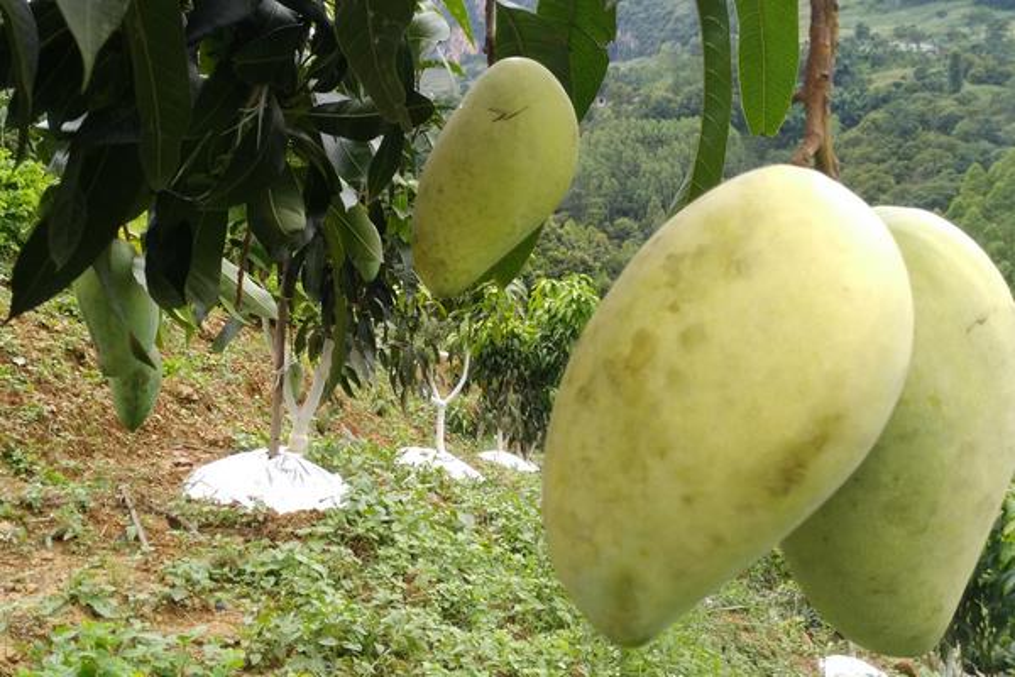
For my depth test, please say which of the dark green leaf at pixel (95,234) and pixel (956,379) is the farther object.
the dark green leaf at pixel (95,234)
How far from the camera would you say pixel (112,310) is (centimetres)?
roughly 177.1 cm
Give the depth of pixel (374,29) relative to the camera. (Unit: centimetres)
roughly 144.3 cm
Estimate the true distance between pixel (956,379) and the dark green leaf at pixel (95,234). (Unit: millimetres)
roughly 827 mm
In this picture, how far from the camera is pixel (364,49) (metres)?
roughly 1.446 m
